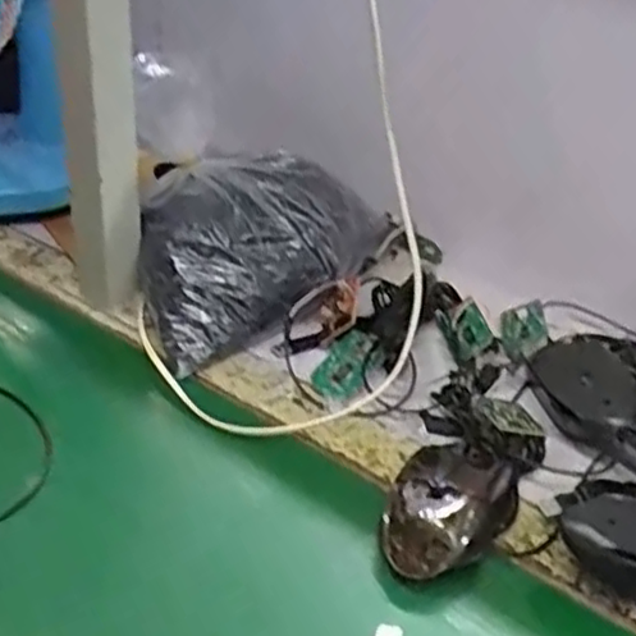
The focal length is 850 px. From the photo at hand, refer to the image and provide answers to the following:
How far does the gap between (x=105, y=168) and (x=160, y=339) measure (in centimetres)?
13.6

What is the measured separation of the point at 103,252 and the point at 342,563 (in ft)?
1.113

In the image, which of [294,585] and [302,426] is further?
[302,426]

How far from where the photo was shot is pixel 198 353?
2.113ft

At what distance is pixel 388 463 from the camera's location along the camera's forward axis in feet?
1.898

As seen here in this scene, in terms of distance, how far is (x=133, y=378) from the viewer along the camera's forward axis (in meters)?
0.631

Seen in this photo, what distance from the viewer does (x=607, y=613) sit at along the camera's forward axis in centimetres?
49.3

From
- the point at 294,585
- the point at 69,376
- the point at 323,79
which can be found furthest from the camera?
the point at 323,79

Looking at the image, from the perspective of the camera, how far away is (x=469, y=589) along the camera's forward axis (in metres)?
0.502

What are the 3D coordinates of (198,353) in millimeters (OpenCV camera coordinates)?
(-91, 27, 644)

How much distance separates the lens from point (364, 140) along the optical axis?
976 millimetres

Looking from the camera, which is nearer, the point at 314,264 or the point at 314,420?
the point at 314,420

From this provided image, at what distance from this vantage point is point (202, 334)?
25.21 inches

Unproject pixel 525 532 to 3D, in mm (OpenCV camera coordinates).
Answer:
(131, 136, 532)

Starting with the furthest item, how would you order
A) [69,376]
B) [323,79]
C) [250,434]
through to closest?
[323,79] > [69,376] > [250,434]

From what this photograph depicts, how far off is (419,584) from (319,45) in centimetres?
54.4

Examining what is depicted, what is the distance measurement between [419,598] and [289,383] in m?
0.198

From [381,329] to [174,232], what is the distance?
179mm

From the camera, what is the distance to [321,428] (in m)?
0.592

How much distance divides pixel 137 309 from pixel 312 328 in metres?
0.140

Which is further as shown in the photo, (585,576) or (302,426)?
(302,426)

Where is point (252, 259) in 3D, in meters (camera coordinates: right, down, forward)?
(-0.051, -0.046, 0.663)

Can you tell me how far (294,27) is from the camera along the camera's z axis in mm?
786
